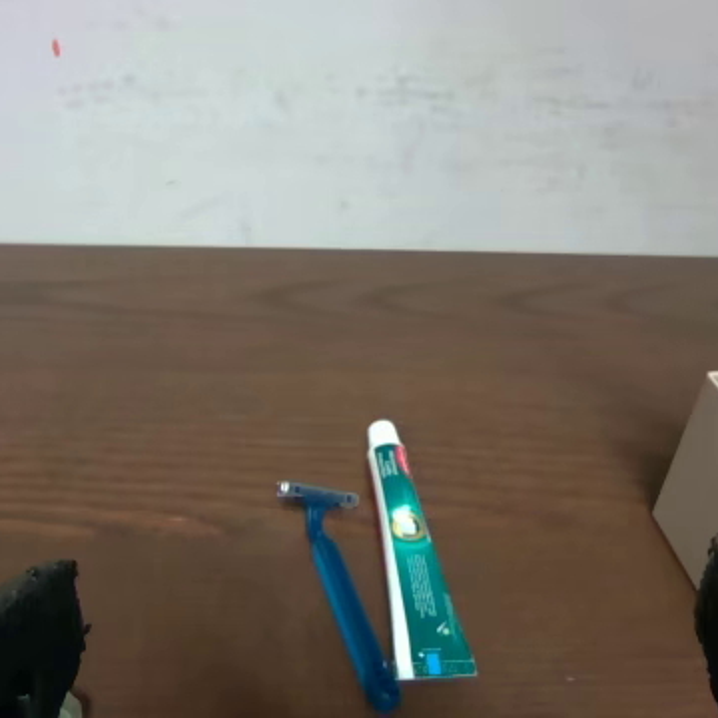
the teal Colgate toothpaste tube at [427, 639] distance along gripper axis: 11.6 cm
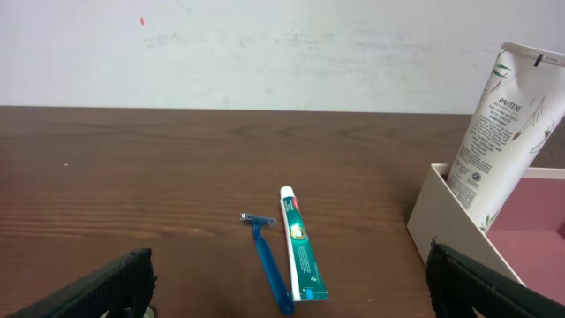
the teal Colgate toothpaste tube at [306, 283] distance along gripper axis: 11.6 cm
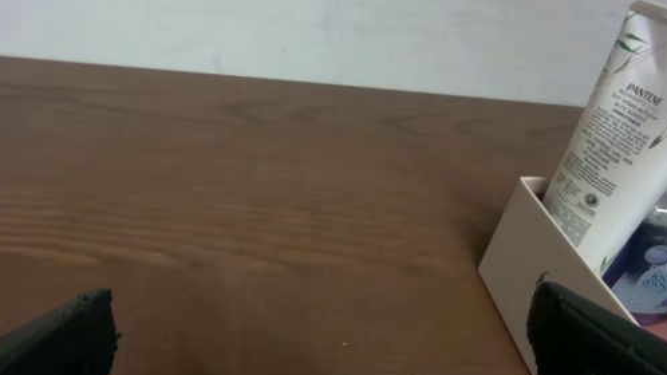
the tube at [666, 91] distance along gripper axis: 13.7 cm
